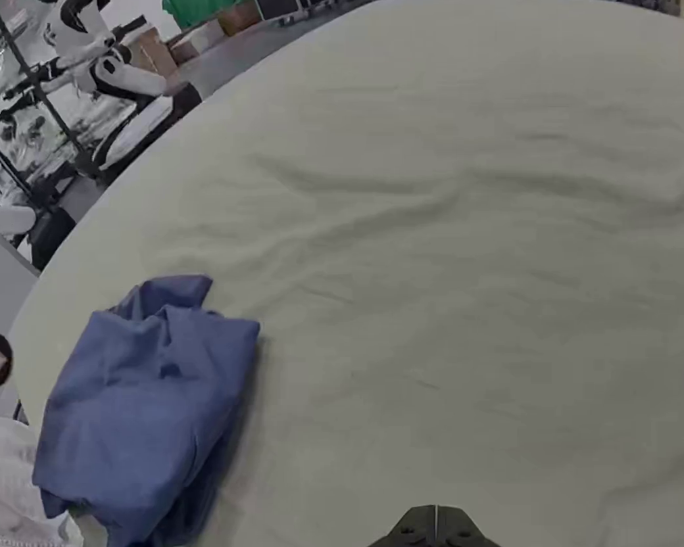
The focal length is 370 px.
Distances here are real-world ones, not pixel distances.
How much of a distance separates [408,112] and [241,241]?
0.239 meters

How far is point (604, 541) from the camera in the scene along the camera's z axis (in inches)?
4.37

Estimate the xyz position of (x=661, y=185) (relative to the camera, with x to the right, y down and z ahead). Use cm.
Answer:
(25.8, -9.3, 23.4)

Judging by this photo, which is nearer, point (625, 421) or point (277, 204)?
point (625, 421)

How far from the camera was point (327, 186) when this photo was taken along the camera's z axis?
36.8 cm

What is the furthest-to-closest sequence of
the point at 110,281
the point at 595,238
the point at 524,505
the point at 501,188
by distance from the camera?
the point at 110,281, the point at 501,188, the point at 595,238, the point at 524,505

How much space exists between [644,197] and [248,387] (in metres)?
0.337

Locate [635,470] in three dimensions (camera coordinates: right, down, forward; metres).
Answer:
(0.143, 0.093, 0.126)

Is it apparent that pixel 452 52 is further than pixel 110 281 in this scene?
Yes

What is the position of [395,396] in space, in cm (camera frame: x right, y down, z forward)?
(3.0, 7.0, 20.5)

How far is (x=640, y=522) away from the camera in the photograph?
0.355ft

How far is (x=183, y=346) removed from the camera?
26.3 centimetres

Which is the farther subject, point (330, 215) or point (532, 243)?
point (330, 215)

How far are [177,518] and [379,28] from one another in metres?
0.981

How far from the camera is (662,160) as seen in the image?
253mm

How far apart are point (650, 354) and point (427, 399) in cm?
13.7

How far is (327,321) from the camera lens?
26.0cm

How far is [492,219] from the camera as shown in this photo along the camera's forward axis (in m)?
0.266

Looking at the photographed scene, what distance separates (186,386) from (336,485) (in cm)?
12.5

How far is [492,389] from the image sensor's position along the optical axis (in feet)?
0.609

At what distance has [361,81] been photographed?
0.550 m

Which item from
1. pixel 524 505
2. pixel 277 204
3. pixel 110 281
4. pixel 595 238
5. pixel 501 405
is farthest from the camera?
pixel 110 281

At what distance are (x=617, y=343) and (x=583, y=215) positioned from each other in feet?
0.363
